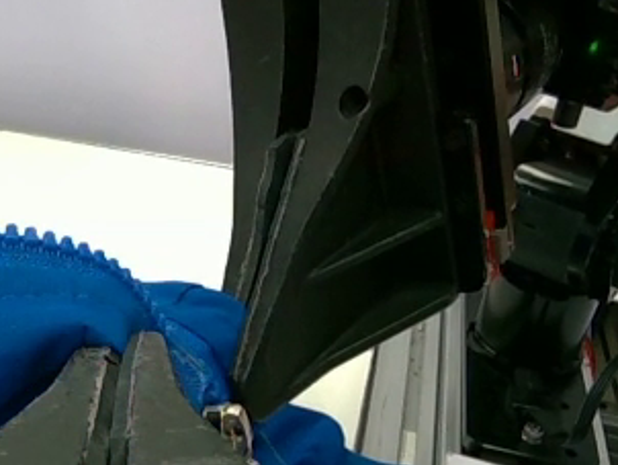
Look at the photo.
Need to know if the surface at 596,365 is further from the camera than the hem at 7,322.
Yes.
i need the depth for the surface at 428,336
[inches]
The camera is 22 in from the surface at 428,336.
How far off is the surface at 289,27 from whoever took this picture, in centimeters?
Maybe 22 cm.
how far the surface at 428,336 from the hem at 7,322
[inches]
Roughly 18 in.
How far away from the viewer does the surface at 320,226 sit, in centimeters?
Approximately 20 cm.
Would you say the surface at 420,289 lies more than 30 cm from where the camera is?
No.
